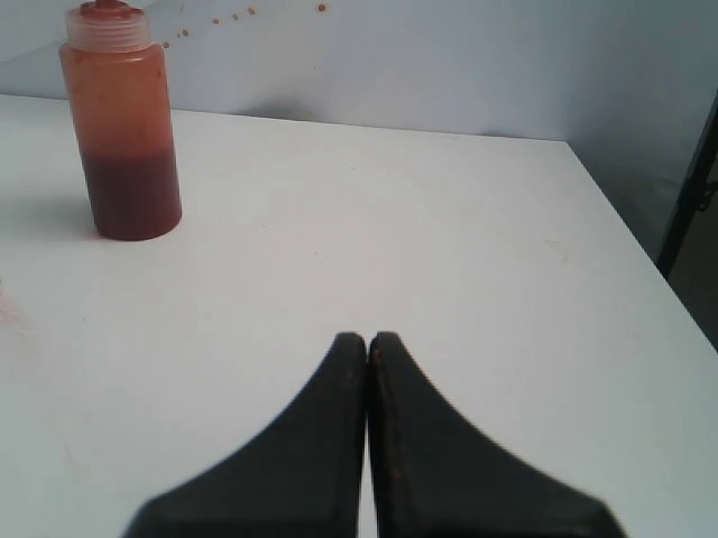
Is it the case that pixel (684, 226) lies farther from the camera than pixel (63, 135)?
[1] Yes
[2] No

1

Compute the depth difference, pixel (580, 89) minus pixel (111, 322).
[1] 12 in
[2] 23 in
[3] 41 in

1

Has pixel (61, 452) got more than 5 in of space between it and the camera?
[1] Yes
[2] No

1

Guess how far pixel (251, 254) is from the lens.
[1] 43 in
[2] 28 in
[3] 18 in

3

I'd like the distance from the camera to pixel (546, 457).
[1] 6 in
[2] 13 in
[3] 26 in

2

